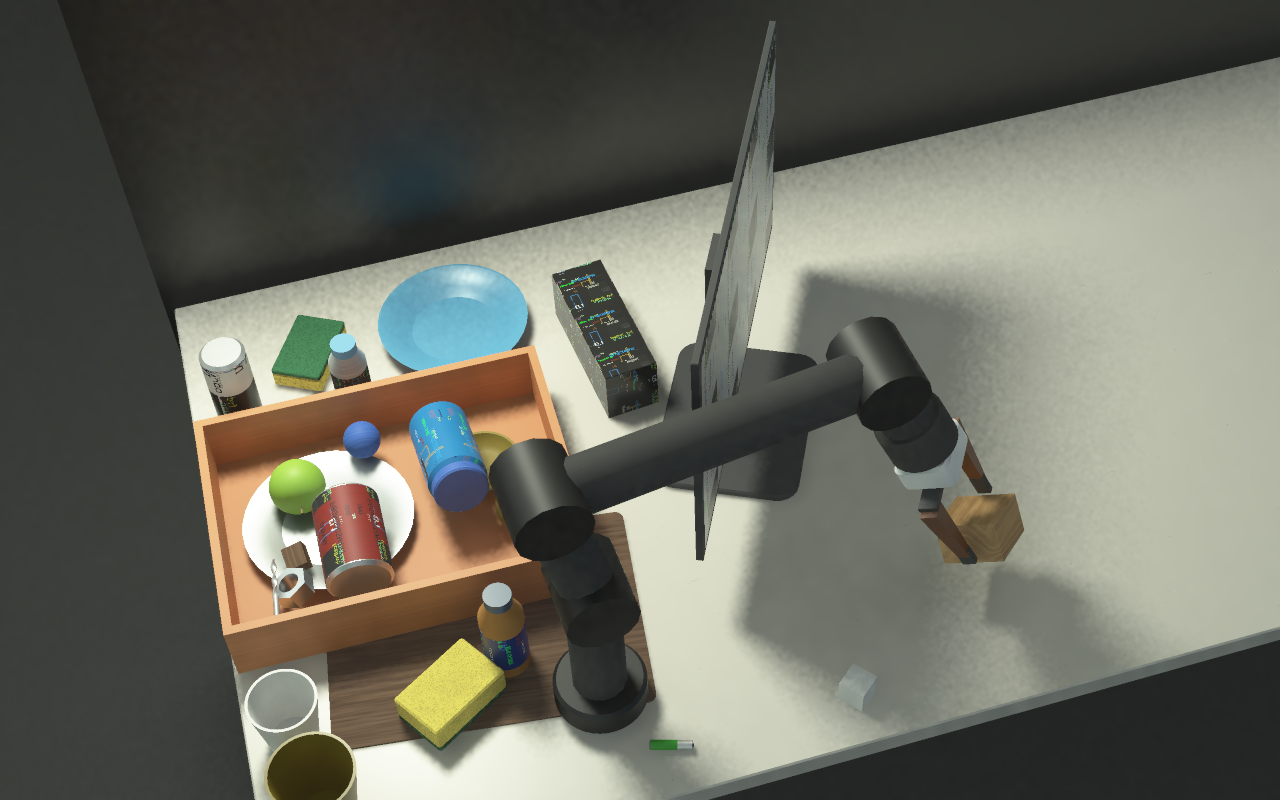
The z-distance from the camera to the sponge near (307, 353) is 7.3ft.
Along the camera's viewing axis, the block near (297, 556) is 6.6ft out.
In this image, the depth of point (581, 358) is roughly 7.2ft.
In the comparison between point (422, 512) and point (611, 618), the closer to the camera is point (611, 618).
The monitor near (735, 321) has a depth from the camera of 6.4ft.
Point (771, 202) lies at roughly 7.2ft from the camera.
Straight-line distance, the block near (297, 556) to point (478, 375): 1.0ft.
